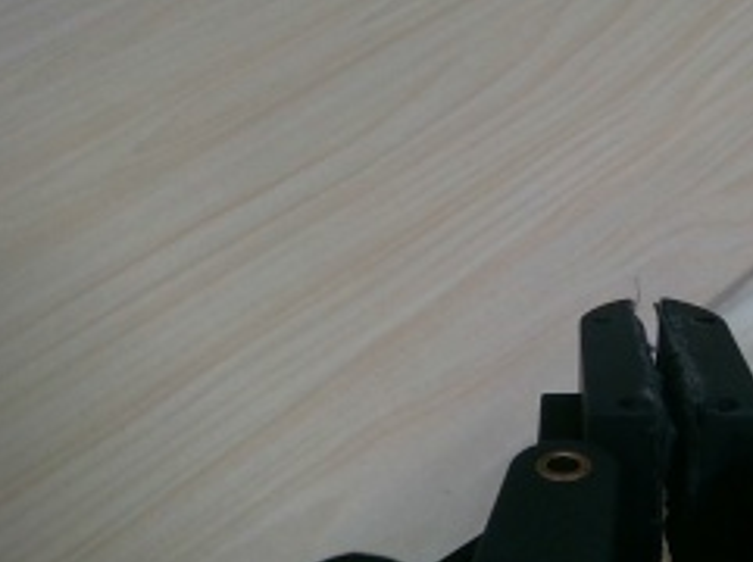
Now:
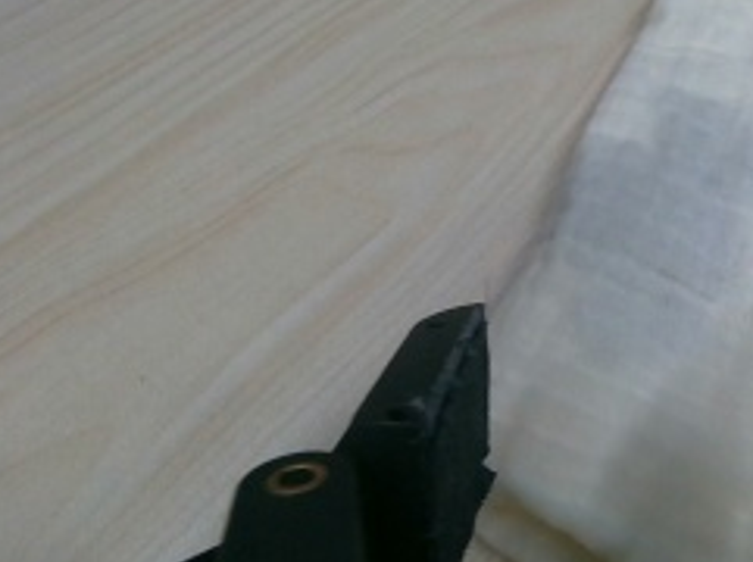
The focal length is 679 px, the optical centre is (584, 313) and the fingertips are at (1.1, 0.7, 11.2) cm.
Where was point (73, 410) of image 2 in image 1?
[395, 513]
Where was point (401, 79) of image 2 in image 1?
[654, 240]
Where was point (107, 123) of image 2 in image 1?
[419, 267]
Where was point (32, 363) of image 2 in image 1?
[365, 469]
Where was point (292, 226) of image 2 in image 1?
[565, 368]
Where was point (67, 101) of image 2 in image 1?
[389, 247]
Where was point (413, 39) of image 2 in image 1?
[664, 203]
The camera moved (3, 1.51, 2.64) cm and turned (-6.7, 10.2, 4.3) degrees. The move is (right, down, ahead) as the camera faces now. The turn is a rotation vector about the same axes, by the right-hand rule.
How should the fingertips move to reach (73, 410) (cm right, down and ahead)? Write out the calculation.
In image 1: (395, 513)
Lens distortion: small
Corrected for the turn = (395, 513) rotated by (6.7, -10.2, -4.3) degrees = (278, 458)
Parallax in x = 278 - 73 = 205 px
Pixels from centre = 278 - 584 = -306 px
Depth = (focal length * move right - pixels from centre * move ahead) / parallax = (679 * 3 - (-306) * 2.64) / 205 = (2037 - (-807.84)) / 205 = 2844.84 / 205 = 13.9 cm
Right of the camera = (x - centre x) * depth / focal length = (73 - 584) * 13.9 / 679 = -10.5 cm
Down from the camera = (y - centre y) * depth / focal length = (410 - 313) * 13.9 / 679 = 2.0 cm
Offset = (right, down, depth) - fingertips = (-10.5, 2.0, 13.9) - (1.1, 0.7, 11.2) = (-11.6, 1.3, 2.7) cm
Between the fingers? no
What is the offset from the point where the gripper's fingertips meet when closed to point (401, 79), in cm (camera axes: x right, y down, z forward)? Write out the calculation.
In image 1: (654, 240)
Lens distortion: small
Corrected for the turn = (654, 240) rotated by (6.7, -10.2, -4.3) degrees = (524, 158)
Parallax in x = 524 - 401 = 123 px
Pixels from centre = 524 - 584 = -60 px
Depth = (focal length * move right - pixels from centre * move ahead) / parallax = (679 * 3 - (-60) * 2.64) / 123 = (2037 - (-158.4)) / 123 = 2195.4 / 123 = 17.8 cm
Right of the camera = (x - centre x) * depth / focal length = (401 - 584) * 17.8 / 679 = -4.8 cm
Down from the camera = (y - centre y) * depth / focal length = (79 - 313) * 17.8 / 679 = -6.1 cm
Offset = (right, down, depth) - fingertips = (-4.8, -6.1, 17.8) - (1.1, 0.7, 11.2) = (-5.9, -6.8, 6.6) cm
Between the fingers? no
